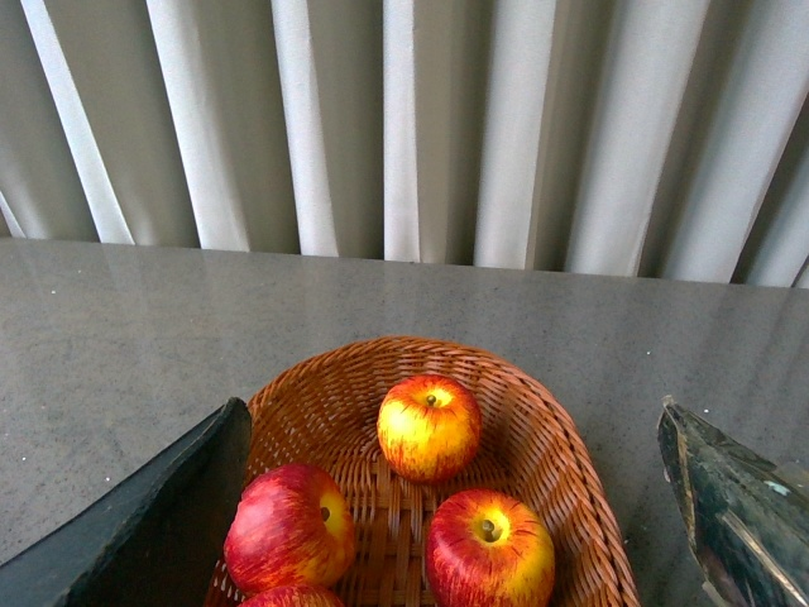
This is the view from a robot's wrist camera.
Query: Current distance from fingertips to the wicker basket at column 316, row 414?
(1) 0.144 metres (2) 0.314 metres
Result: (2)
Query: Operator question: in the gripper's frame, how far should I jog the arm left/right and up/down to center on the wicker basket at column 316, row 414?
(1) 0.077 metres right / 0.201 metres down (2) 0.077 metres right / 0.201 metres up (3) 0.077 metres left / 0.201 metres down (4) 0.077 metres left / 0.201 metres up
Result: (3)
